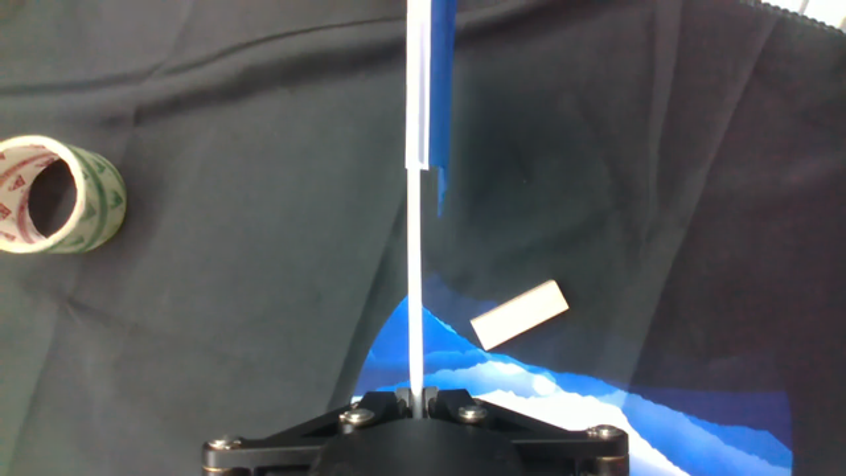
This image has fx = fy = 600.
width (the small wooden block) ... 2.7 centimetres
